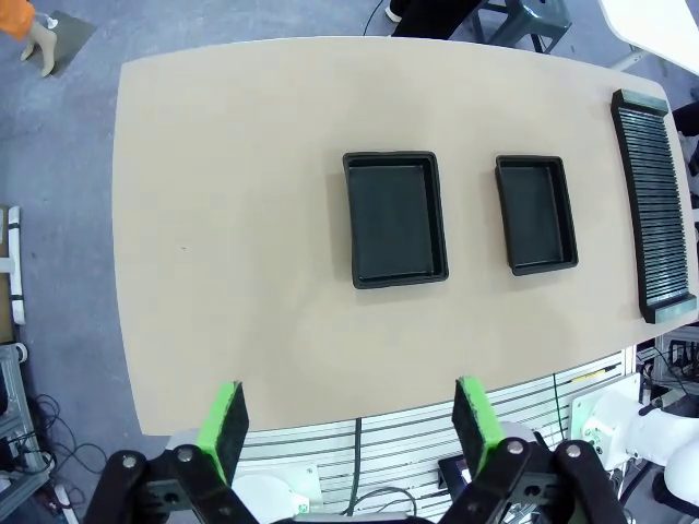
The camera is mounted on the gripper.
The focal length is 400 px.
Input: Tell me the distance between the camera and the surface at x=587, y=16. Give it in inches. Just the number.
Output: 67.7
Input: Does the gap between the lens and the surface at x=495, y=335 exceed 30 inches? Return a boolean.
Output: False
Input: Give me the range from the camera to the surface at x=368, y=508. Give it in inches. Just the number.
Output: 27.3
Input: Of the surface at x=64, y=245 and the surface at x=194, y=293, which one is farther from the camera?
Output: surface at x=64, y=245
